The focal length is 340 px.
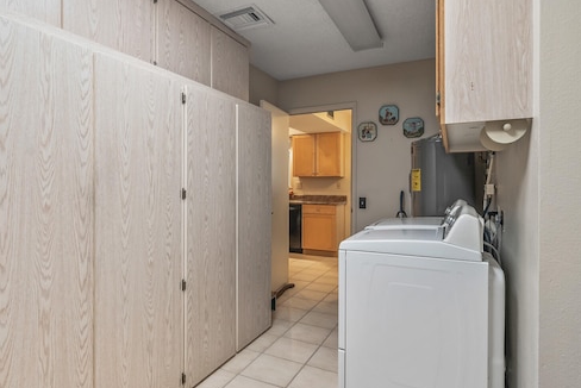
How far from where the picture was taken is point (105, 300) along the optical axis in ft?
5.13

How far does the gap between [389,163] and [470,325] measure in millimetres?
2473

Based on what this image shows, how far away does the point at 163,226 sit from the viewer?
6.19 feet

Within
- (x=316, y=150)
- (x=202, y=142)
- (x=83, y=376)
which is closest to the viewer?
(x=83, y=376)

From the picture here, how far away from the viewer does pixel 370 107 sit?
13.3 feet

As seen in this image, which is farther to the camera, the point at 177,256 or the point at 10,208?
the point at 177,256

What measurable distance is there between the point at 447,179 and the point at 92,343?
3.16m

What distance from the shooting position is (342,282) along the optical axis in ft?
6.61

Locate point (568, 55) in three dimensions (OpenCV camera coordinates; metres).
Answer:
(0.88, -0.45, 1.18)

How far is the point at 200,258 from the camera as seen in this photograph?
2197mm

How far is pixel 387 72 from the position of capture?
400cm

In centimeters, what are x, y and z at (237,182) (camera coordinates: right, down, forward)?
(-41, -9, 256)

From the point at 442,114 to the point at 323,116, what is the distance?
3850mm

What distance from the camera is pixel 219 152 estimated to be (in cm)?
234

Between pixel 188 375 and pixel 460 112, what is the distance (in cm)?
207

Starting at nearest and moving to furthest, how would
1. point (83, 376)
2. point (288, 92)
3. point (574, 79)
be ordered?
point (574, 79) < point (83, 376) < point (288, 92)

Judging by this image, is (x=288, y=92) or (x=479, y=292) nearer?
(x=479, y=292)

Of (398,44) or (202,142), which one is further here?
(398,44)

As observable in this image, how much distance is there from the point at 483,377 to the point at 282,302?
235 centimetres

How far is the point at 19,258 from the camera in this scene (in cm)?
122

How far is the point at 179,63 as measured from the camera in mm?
2258

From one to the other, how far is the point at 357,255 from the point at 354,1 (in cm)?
177

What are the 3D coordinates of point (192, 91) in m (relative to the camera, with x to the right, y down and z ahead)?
(-0.62, -0.65, 2.06)
